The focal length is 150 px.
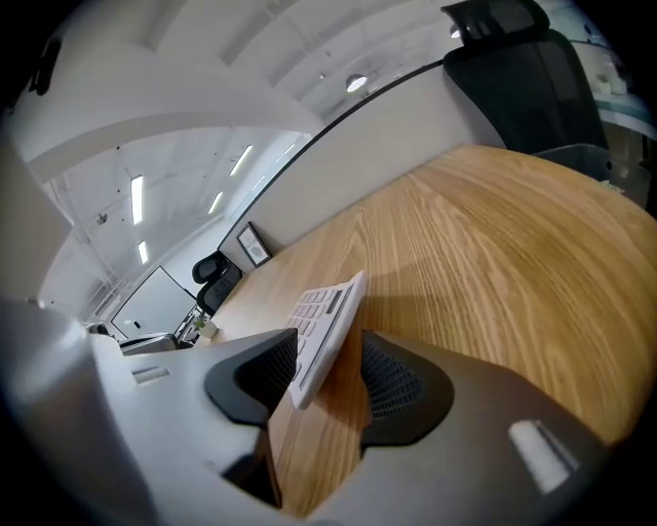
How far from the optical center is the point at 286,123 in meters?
2.652

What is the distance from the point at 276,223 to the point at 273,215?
0.039 m

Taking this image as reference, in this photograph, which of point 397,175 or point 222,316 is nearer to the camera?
point 397,175

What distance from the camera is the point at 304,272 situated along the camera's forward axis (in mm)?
349

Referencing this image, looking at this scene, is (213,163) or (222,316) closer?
(222,316)

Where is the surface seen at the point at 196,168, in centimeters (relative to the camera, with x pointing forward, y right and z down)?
(333.9, -386.1, -265.0)

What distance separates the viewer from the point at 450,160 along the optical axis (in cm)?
28.8

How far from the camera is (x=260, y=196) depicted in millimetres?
592

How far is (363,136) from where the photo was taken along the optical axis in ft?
1.264

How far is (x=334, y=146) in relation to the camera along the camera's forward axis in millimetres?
423

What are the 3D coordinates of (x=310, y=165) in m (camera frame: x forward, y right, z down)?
(0.478, -0.060, -0.317)

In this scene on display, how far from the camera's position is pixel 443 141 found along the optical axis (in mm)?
329

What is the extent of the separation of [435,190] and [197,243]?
7.237 m

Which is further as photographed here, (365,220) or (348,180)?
(348,180)

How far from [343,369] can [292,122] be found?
4345mm

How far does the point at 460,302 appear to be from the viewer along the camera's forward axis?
0.339 feet

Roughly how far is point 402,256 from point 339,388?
0.164 meters

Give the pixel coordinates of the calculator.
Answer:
[326,314]
